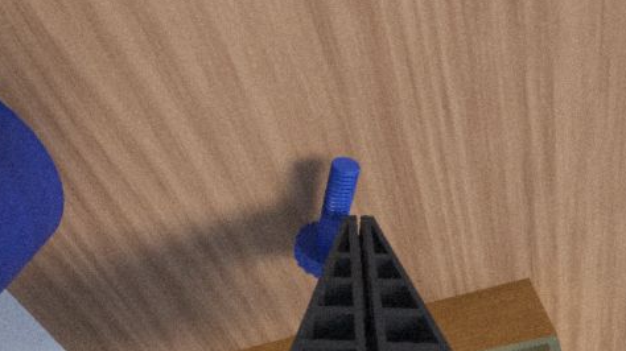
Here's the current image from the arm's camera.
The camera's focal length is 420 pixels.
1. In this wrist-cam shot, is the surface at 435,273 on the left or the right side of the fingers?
right
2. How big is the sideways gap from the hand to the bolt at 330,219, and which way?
left 0.7 centimetres
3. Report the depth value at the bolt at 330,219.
approx. 11.5 centimetres
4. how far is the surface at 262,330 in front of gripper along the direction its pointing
approx. 1.7 centimetres
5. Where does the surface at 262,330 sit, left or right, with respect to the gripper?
left
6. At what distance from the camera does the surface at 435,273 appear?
approx. 14.2 centimetres
